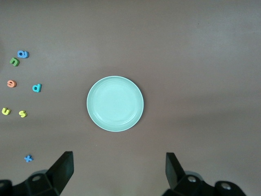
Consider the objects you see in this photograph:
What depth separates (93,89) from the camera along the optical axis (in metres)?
0.549

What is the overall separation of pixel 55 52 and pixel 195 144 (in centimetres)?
61.2

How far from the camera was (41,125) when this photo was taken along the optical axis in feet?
1.967

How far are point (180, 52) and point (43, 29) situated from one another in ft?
1.567

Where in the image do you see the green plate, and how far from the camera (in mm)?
(115, 104), 569 mm

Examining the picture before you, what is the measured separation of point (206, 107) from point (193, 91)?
0.078m

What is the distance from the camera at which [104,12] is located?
1.707ft

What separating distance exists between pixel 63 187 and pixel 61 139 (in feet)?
1.757

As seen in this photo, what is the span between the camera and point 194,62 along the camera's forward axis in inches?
21.38

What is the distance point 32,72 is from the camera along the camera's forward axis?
562 mm

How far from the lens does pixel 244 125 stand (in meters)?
0.580

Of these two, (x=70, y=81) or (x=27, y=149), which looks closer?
(x=70, y=81)

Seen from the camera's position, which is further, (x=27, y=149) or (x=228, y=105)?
(x=27, y=149)

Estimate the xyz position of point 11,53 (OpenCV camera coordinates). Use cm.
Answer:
(-42.1, -16.0, 55.1)

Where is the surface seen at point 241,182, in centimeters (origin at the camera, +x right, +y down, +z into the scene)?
(43.6, 33.3, 62.2)

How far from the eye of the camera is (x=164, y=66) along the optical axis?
54.8 cm

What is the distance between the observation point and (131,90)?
0.553 meters

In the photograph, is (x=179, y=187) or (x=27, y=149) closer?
(x=179, y=187)
